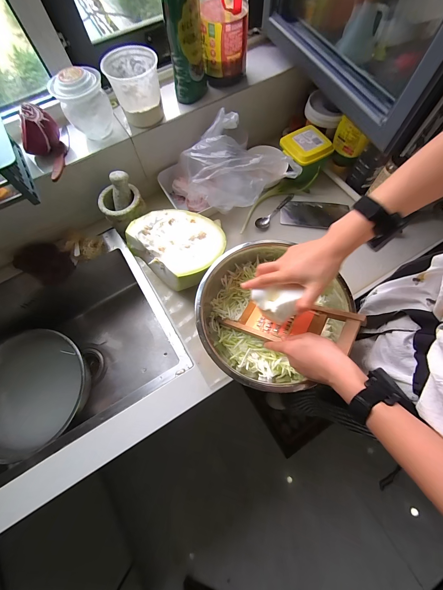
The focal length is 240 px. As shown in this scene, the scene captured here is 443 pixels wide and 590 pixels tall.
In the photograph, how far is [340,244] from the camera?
34.0cm

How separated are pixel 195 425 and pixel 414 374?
1.32 m

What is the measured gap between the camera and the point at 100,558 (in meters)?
0.89

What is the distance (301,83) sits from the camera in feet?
2.24

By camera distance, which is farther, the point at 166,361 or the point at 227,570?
the point at 227,570

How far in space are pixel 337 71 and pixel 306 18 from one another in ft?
0.88

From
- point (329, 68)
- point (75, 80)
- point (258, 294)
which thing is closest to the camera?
point (258, 294)

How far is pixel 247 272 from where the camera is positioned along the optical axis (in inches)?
21.02

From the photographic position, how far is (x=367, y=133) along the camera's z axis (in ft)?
1.62

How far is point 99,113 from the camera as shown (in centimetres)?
56.1

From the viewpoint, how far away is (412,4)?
64.1cm

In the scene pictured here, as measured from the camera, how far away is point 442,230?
66.7 cm

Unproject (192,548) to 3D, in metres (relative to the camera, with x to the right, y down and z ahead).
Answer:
(-0.132, 1.135, 1.080)

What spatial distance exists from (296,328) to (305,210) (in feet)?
1.30

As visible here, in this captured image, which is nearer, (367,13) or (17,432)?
(367,13)

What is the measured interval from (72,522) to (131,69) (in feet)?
4.80

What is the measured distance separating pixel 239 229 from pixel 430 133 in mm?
428

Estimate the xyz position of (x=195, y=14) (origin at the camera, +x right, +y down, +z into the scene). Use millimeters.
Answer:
(-54, -581, 501)

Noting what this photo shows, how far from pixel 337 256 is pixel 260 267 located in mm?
120

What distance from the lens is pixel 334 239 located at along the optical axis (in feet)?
1.13

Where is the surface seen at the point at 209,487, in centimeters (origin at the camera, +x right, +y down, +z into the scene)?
(-6.1, 100.8, 126.1)

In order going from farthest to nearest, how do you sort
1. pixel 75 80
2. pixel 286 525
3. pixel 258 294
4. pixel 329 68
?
pixel 286 525 → pixel 329 68 → pixel 75 80 → pixel 258 294

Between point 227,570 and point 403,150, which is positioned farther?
point 227,570
